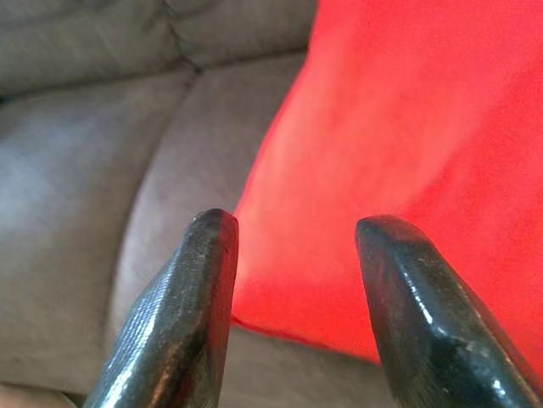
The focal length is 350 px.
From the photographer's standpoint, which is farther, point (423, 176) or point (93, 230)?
point (93, 230)

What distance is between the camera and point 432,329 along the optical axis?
0.058m

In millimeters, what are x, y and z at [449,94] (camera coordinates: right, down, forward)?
(126, -78, 247)

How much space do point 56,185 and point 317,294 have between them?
43.8 cm

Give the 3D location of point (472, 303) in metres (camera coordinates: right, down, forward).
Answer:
(0.035, 0.018, 0.060)

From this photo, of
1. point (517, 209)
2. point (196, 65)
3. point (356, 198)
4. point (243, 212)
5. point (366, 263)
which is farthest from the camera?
point (196, 65)

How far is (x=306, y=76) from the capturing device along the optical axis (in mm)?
339

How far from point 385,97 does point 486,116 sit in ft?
0.239

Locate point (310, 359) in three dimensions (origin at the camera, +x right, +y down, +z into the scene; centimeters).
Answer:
(3.4, 14.2, 31.3)

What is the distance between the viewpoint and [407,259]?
70mm

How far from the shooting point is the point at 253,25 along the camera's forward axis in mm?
560

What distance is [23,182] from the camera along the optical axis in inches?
20.09

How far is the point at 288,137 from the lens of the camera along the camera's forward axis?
0.992 ft

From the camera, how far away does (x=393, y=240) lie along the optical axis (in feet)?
0.254

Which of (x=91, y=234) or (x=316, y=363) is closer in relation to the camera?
(x=316, y=363)

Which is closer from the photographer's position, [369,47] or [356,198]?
[356,198]

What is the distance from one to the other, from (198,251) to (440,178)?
0.197 m

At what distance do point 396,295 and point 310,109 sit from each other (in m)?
0.254

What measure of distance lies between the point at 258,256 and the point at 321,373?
13.4 cm

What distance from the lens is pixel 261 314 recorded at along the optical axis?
10.41 inches

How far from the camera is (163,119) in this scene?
563 millimetres

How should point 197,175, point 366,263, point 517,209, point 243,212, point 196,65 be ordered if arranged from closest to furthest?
point 366,263, point 517,209, point 243,212, point 197,175, point 196,65

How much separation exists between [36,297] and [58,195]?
0.141 m
